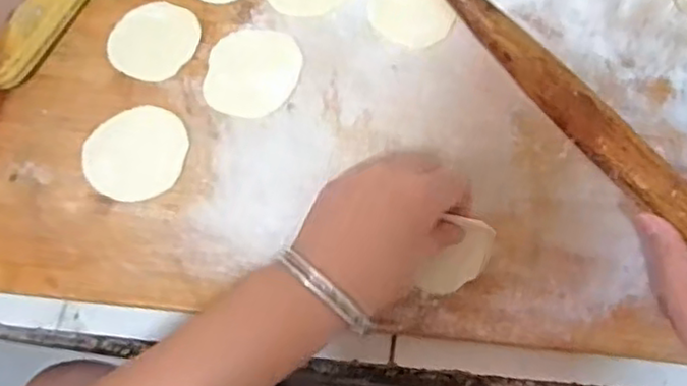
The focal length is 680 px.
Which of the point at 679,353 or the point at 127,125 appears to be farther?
the point at 127,125

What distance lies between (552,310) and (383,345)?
0.367 feet

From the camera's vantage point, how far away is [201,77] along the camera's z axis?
0.494 metres

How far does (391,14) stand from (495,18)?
143 millimetres

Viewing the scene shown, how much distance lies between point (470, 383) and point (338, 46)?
0.250m

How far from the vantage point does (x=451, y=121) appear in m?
0.465

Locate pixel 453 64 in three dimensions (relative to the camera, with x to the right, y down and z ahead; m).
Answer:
(0.080, -0.092, 0.478)

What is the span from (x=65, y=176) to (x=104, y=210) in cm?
3.7

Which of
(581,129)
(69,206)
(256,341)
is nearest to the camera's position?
(256,341)

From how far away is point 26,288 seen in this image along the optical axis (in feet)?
1.548

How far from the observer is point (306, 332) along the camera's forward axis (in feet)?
1.104

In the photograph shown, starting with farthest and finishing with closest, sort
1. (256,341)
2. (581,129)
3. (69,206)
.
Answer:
(69,206)
(581,129)
(256,341)

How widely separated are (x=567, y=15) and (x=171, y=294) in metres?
0.333

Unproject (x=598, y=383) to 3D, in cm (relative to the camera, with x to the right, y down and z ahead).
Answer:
(16.4, 12.2, 42.3)

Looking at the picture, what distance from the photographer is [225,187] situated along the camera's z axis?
1.545 ft

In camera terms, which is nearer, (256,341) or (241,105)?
(256,341)

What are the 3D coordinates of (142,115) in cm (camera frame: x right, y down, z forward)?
(-13.3, -5.4, 49.4)

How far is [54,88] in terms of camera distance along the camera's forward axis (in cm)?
51.1

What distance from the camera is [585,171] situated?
0.439 m

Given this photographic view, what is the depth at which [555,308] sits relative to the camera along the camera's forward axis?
1.371 feet

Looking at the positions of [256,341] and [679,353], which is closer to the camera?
[256,341]

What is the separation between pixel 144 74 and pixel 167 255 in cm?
13.1

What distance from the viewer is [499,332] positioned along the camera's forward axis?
416mm
